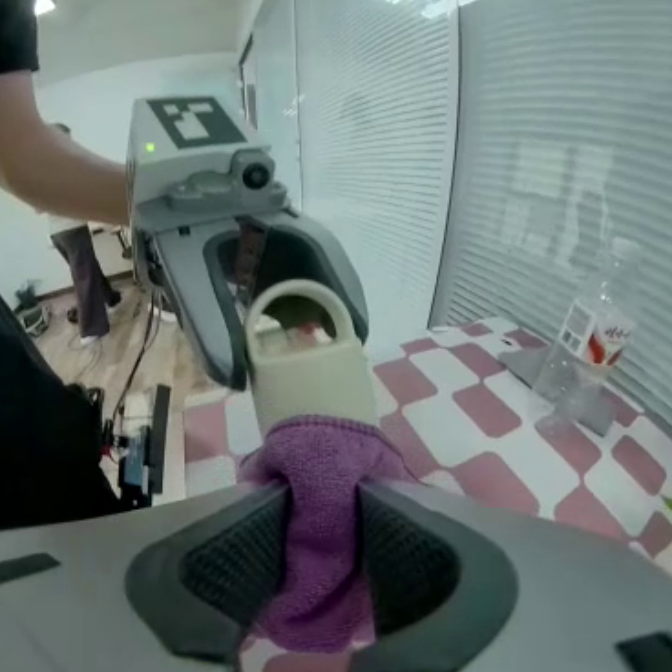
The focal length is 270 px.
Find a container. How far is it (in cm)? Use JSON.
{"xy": [309, 358], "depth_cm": 11.1}
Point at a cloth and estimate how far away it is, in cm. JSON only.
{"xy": [316, 521], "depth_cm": 9.4}
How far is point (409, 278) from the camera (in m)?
0.811
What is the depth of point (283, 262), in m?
0.184
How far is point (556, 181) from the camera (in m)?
0.363
